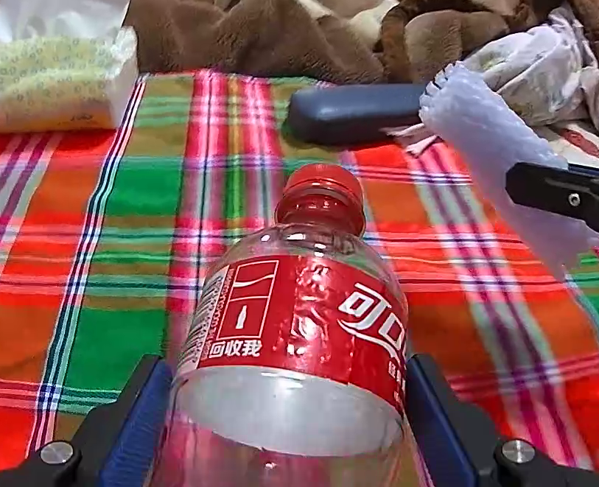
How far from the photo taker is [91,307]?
195 mm

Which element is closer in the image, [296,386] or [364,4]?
[296,386]

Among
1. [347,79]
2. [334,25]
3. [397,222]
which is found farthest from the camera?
[334,25]

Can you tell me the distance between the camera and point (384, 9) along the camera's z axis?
2.159 ft

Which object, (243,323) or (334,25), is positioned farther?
(334,25)

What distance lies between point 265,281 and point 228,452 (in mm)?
41

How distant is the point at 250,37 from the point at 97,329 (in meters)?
0.389

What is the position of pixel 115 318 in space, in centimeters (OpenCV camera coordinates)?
(-8.4, 3.5, 19.4)

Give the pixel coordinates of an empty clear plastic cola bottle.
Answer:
(295, 310)

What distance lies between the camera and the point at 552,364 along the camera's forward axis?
8.32 inches

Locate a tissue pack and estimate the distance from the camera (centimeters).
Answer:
(43, 73), 26.4 centimeters

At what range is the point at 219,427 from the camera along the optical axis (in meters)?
0.086

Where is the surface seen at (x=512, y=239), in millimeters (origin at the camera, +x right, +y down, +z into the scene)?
(142, -2, 279)

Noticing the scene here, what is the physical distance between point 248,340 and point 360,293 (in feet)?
0.096

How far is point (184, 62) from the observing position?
429mm

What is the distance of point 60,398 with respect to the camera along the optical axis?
0.527 feet

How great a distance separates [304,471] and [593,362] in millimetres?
216

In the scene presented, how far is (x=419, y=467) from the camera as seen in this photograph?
16.6 cm

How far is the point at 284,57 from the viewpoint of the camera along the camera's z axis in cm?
47.6

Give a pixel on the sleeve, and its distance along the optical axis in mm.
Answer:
[494, 155], 170 mm
